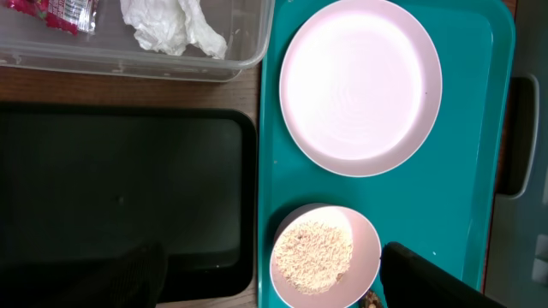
I'd like the distance from the camera to the point at (x=340, y=82). In centimeters, please. Answer in JSON.
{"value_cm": 30.4}
Determine the distance from the point at (x=340, y=82) to the point at (x=294, y=162). In centimeters, please. Answer in JSON.
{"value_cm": 10.1}
Depth of the point at (x=190, y=224) from the viewer in centimeters? Answer in JSON.
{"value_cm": 29.7}
Give the depth of the point at (x=171, y=196) relative to the camera. In centimeters, please. Answer in JSON.
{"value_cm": 28.9}
How far off is the point at (x=294, y=162) from whoever took this picture in centimeters? Answer in JSON.
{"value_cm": 31.0}
